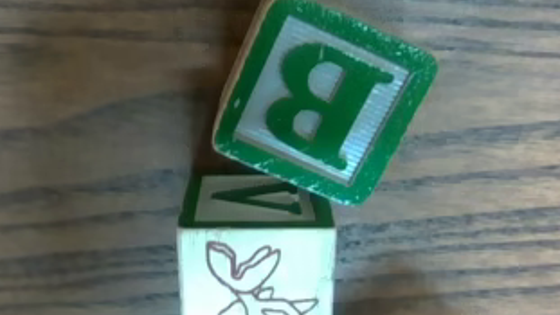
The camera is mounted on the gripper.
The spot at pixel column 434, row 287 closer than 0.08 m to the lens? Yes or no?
No
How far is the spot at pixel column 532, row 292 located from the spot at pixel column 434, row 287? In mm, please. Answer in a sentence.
Going straight from the spot at pixel column 532, row 292 to the spot at pixel column 434, row 287 covers 24 mm.
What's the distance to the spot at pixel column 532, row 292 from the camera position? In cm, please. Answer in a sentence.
From where the picture was taken, the spot at pixel column 532, row 292 is about 14.9 cm away.
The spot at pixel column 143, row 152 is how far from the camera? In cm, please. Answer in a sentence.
The camera is separated from the spot at pixel column 143, row 152 by 13.3 cm.
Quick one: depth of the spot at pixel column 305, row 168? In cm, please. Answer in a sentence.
Relative to the camera, the spot at pixel column 305, row 168 sits at a depth of 10.2 cm.
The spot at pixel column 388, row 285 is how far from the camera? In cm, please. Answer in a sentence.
The distance between the lens and the spot at pixel column 388, row 285 is 14.7 cm.
